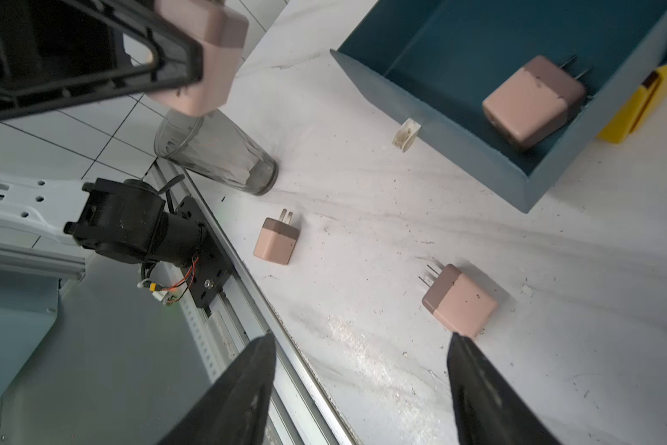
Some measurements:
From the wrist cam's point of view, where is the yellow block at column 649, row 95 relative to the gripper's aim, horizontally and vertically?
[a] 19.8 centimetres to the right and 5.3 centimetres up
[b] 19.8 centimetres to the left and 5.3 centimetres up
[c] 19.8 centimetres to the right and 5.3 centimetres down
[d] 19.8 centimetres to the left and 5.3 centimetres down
[a]

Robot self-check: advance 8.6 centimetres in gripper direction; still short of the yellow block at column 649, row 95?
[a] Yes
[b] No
[a]

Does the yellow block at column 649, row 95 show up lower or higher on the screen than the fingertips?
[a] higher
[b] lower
[a]

